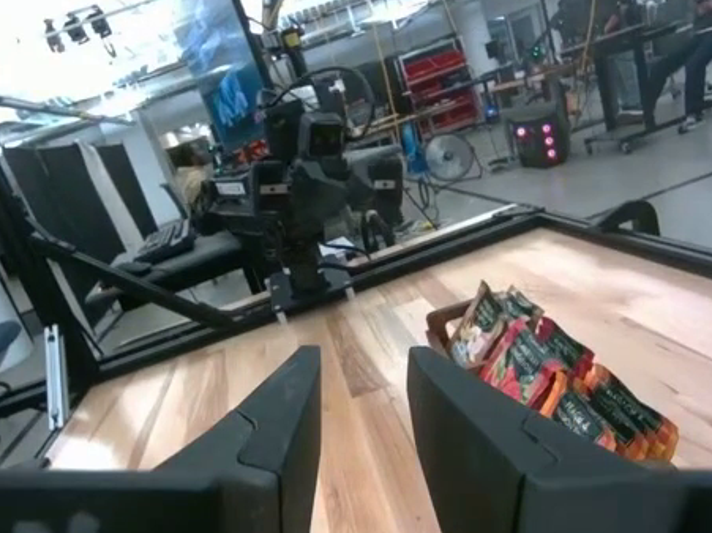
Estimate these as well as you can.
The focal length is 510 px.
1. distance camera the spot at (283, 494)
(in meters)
0.06 metres or so.
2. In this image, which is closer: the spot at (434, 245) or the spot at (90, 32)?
The closer one is the spot at (434, 245).
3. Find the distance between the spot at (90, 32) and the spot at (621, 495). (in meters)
roughly 4.86 metres
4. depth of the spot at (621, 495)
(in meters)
Maybe 0.04 metres.
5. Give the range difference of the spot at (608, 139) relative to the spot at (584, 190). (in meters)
Approximately 0.72 metres.
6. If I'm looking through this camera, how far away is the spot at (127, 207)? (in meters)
4.51 metres from the camera.
